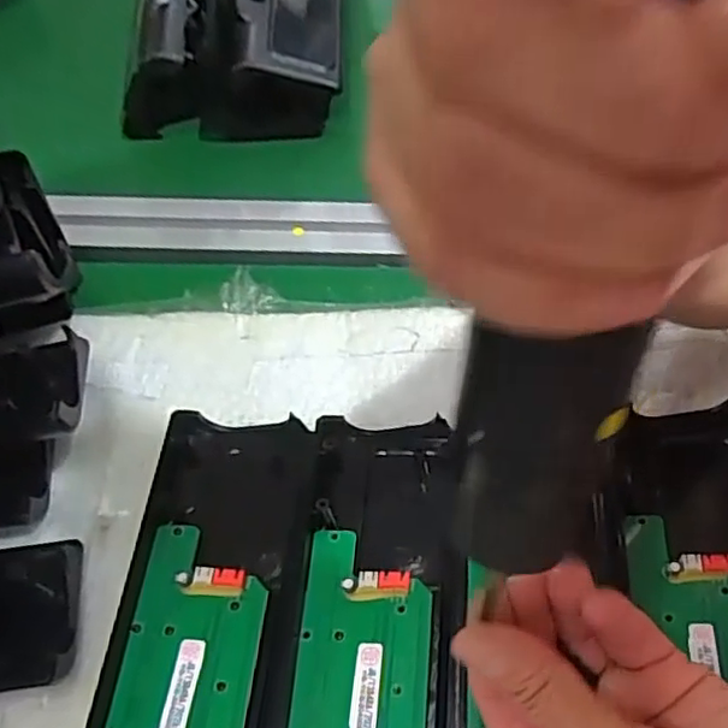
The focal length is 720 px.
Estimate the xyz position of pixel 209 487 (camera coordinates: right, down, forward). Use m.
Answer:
(-0.071, 0.062, 0.347)

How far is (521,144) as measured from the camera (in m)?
0.099

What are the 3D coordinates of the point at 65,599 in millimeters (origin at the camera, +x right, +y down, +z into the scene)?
(-123, 102, 306)

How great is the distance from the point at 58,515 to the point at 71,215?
198 mm

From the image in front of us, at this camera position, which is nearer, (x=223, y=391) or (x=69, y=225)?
(x=223, y=391)

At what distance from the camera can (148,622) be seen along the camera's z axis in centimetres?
30.2

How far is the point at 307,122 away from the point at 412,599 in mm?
326

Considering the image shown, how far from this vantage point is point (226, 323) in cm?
41.1

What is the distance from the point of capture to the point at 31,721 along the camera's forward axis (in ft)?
0.963

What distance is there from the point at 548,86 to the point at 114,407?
32.8 cm

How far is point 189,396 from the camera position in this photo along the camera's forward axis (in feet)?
1.243

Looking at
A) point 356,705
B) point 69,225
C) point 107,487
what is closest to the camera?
point 356,705

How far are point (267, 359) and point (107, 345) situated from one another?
0.084 m

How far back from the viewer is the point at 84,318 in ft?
1.387

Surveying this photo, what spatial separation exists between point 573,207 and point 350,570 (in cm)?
23.5

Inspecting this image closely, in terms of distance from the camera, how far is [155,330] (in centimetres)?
41.2

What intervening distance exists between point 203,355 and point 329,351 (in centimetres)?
6.5

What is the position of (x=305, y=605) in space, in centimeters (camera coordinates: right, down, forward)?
(-2.5, 10.5, 29.8)

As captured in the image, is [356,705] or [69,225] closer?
[356,705]

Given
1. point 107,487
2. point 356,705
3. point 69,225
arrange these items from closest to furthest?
point 356,705 < point 107,487 < point 69,225

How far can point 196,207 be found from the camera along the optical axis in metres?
0.474

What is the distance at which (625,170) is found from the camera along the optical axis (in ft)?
0.317
